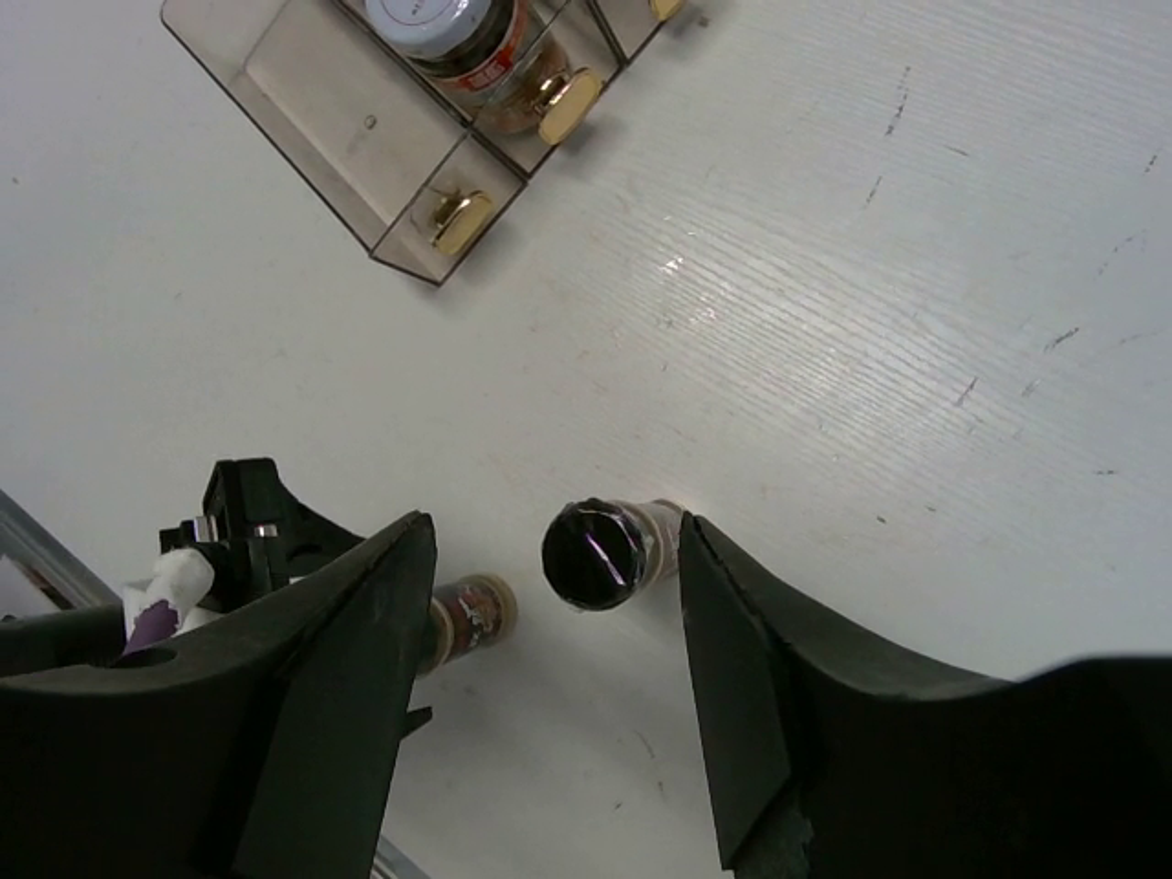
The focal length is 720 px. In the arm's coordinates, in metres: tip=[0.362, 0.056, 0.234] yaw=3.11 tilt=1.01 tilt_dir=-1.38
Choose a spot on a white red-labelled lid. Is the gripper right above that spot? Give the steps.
White red-labelled lid: at (425, 28)
Going straight down, the gripper lands at: (718, 519)
Gap right in the picture: about -0.109 m
Gap up in the picture: about 0.212 m
Picture right, in the arm's axes = (cos(yaw), sin(yaw)) = (cos(3.11), sin(3.11)) = (-1.000, 0.032)
Picture up, in the arm's axes = (-sin(yaw), cos(yaw)) = (-0.032, -1.000)
Move = gap right * picture right + gap up * picture up = -0.109 * (-1.000, 0.032) + 0.212 * (-0.032, -1.000) = (0.102, -0.215) m
New position = tip + move = (0.362, 0.056) + (0.102, -0.215) = (0.464, -0.159) m
Distance to move = sqrt(0.102^2 + (-0.215)^2) = 0.238 m
Lined up (within 0.02 m)? 0.238 >= 0.02, so no
